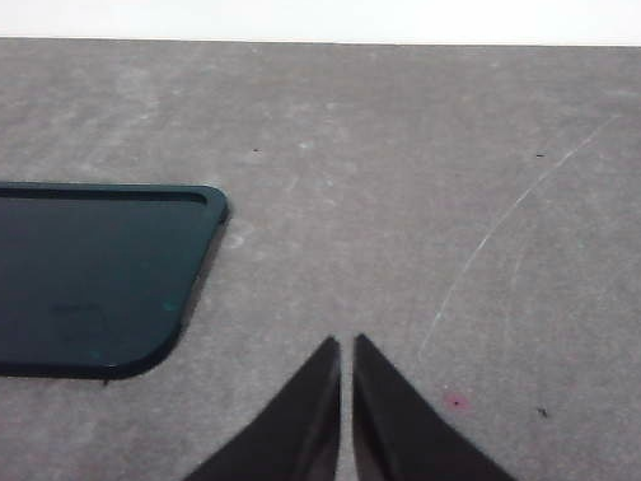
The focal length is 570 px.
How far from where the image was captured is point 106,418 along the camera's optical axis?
25.3cm

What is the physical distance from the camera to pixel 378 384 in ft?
0.322

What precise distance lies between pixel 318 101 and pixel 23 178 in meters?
0.257

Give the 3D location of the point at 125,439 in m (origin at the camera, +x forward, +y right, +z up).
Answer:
(0.243, -0.080, -0.082)

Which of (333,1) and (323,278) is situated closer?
(323,278)

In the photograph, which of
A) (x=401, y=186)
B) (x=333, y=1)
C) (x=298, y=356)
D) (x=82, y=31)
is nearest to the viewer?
(x=298, y=356)

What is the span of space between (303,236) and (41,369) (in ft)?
0.523

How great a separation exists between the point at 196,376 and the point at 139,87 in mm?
390

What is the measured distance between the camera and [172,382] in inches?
10.52

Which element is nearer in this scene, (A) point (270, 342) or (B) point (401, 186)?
(A) point (270, 342)

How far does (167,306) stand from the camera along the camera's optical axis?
0.987 ft

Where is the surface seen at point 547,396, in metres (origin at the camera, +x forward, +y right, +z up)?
(0.255, 0.101, -0.069)

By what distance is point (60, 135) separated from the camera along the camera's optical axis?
0.482m

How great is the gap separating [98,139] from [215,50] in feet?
0.795

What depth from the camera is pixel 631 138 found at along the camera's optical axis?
0.467 metres

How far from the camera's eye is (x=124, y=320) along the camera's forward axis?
0.969 feet

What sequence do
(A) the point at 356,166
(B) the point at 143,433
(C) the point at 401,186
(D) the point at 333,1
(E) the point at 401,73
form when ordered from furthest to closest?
(D) the point at 333,1 → (E) the point at 401,73 → (A) the point at 356,166 → (C) the point at 401,186 → (B) the point at 143,433

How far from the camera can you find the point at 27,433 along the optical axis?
0.247 metres

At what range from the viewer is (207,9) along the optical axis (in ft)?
2.191

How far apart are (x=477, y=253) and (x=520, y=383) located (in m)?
0.099

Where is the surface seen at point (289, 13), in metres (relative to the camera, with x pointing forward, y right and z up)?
(0.662, -0.036, 0.265)

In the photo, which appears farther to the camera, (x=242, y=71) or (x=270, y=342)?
(x=242, y=71)

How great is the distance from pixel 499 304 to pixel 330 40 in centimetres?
47.0
